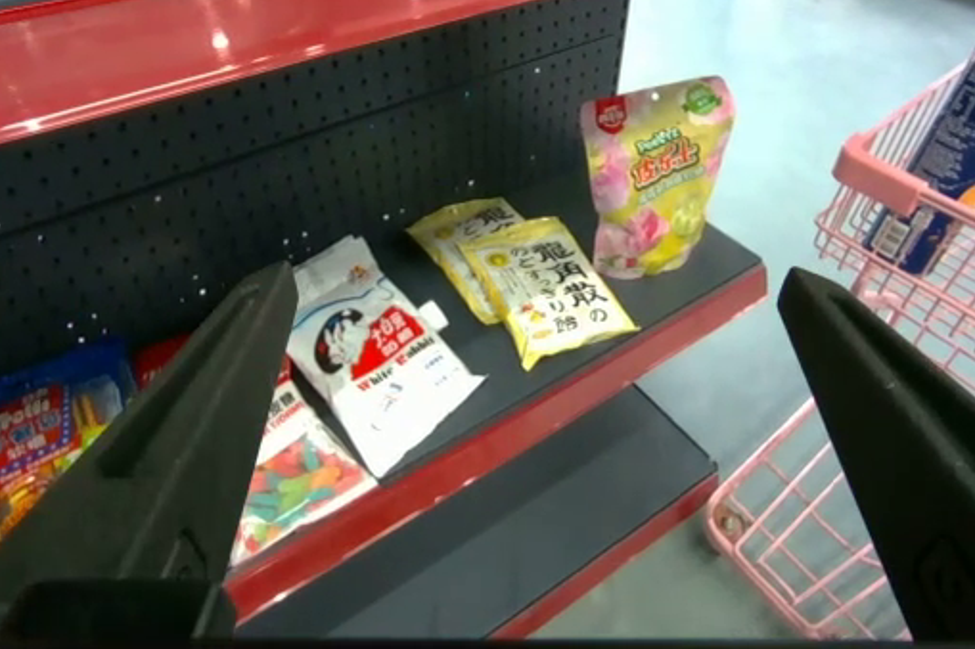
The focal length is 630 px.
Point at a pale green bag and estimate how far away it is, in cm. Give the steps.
Pixel: (654, 148)
Endpoints: (655, 86), (671, 270)
Size in pixels = √((671 − 655)² + (270 − 86)²) = 185 px
Physical size ≈ 20.2 cm
Depth = focal length × physical size ÷ size in pixels = 630 × 20.2 ÷ 185 = 68.8 cm
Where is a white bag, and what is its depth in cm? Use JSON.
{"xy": [378, 351], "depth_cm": 59.6}
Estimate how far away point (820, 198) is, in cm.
179.0
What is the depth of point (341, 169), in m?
0.684
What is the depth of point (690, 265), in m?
0.730
